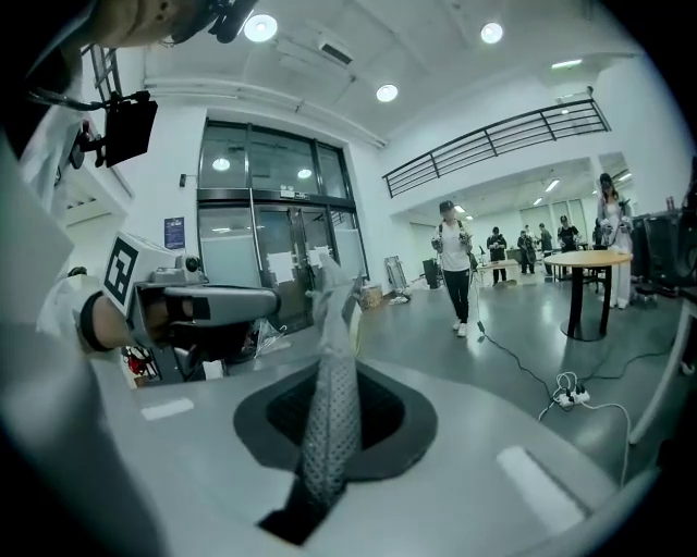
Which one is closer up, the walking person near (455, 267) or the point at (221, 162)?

The walking person near (455, 267)

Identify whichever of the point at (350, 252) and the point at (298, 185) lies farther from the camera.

The point at (350, 252)

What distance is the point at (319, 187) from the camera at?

Roughly 3.66 m

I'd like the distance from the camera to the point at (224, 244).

Roughly 2.35 m

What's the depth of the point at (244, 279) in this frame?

Roughly 2.53 m

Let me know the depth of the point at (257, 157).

Roughly 2.77 m

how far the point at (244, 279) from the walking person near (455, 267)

Roughly 3.12 m

